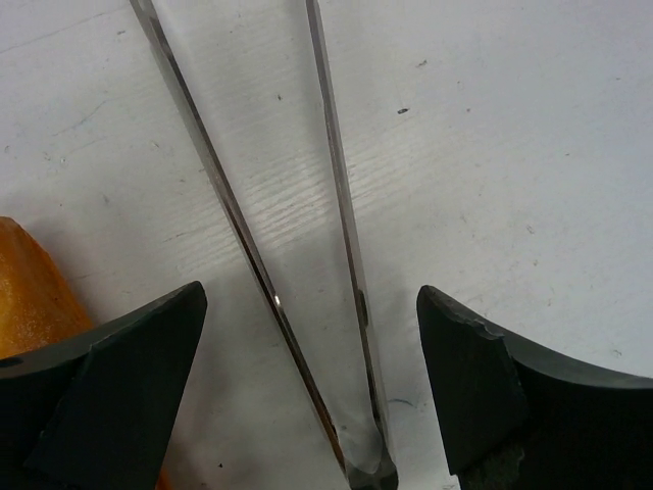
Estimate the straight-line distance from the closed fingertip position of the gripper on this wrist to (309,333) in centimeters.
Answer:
2.5

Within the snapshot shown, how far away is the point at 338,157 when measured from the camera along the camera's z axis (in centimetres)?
16.7

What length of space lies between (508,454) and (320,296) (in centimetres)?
9.9

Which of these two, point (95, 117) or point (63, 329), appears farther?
point (95, 117)

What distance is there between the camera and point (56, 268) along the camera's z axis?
0.146 metres

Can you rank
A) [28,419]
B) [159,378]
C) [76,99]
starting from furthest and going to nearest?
[76,99], [159,378], [28,419]

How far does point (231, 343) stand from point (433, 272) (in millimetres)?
90

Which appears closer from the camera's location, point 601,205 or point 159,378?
point 159,378

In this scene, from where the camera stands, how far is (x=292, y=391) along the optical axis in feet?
0.548

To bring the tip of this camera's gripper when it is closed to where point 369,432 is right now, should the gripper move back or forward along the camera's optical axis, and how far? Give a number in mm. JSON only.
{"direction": "forward", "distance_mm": 19}

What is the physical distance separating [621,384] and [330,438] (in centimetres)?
12.9

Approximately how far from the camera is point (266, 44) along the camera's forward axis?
164 mm

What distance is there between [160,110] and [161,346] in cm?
10.0

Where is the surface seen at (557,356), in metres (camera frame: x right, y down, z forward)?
(0.050, 0.023, 0.086)

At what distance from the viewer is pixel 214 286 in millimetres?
165

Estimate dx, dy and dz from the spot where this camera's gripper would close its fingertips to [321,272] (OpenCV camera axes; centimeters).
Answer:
(0.4, -0.8, 1.7)

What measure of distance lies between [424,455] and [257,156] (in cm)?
14.5

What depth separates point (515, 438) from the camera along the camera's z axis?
75 mm

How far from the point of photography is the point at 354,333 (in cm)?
16.8

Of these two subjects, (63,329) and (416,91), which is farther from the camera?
(416,91)

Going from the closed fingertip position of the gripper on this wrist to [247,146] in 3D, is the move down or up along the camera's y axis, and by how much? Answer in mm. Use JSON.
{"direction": "up", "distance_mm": 60}

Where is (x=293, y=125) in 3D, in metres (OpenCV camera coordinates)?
(-0.014, -0.052, 0.165)

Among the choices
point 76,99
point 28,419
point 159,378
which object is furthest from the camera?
point 76,99

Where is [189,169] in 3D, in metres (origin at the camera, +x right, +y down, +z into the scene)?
(-0.056, -0.033, 0.164)

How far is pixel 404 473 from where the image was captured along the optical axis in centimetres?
17.0

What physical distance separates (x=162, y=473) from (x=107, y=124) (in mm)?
144

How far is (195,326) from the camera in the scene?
143mm
